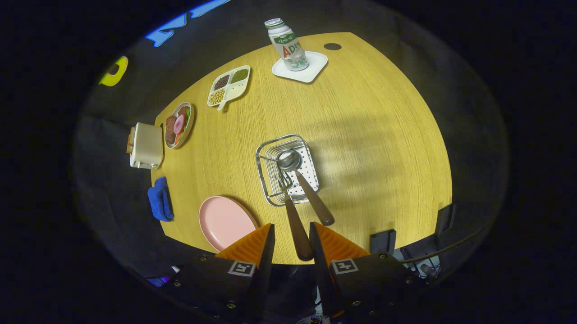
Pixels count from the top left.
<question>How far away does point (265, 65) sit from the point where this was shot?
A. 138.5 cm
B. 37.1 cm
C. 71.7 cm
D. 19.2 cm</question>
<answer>B.</answer>
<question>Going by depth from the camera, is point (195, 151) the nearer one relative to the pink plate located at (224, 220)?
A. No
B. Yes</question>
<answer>A.</answer>
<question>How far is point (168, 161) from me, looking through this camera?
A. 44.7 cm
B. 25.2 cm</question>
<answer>A.</answer>
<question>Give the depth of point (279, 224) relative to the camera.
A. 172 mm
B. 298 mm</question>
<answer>B.</answer>
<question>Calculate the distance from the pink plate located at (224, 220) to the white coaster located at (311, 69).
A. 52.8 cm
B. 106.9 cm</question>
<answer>A.</answer>
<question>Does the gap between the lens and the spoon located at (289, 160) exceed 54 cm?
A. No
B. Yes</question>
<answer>A.</answer>
